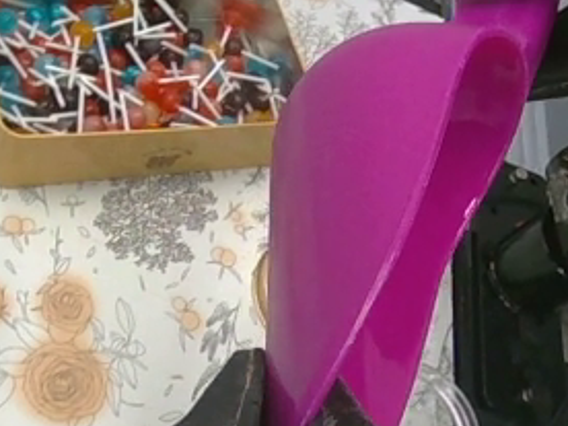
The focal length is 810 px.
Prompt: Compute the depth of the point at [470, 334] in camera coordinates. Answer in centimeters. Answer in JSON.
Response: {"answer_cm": 51.8}

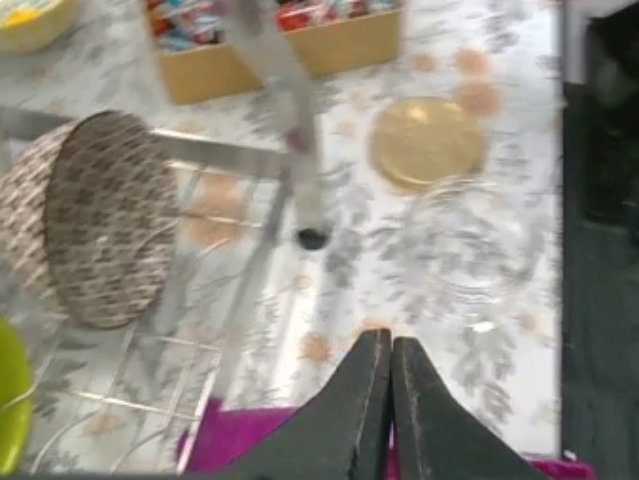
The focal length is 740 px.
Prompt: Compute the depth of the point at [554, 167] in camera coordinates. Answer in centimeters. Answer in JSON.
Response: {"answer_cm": 53.5}

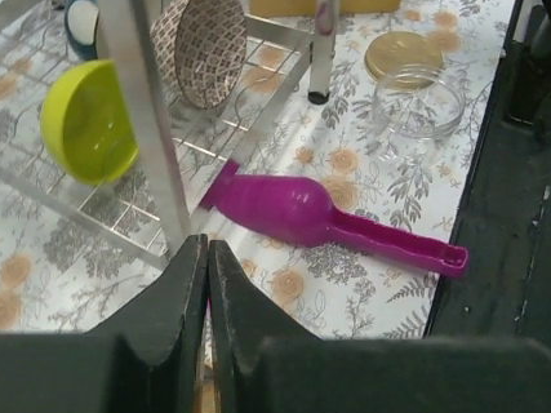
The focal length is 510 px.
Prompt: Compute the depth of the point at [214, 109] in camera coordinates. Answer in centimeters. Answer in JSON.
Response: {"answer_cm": 55.3}

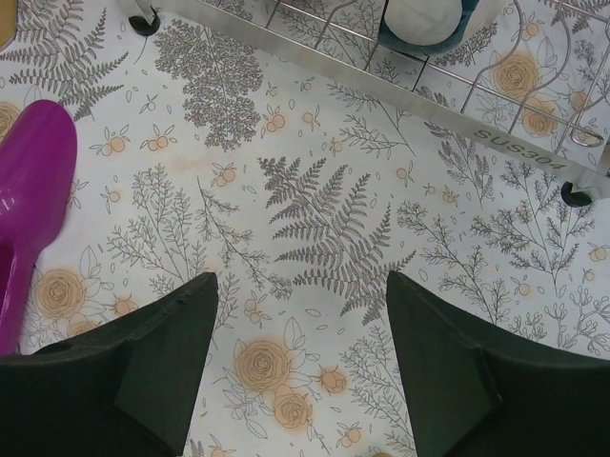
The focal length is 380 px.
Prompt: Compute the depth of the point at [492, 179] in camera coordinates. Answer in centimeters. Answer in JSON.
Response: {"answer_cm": 30.3}

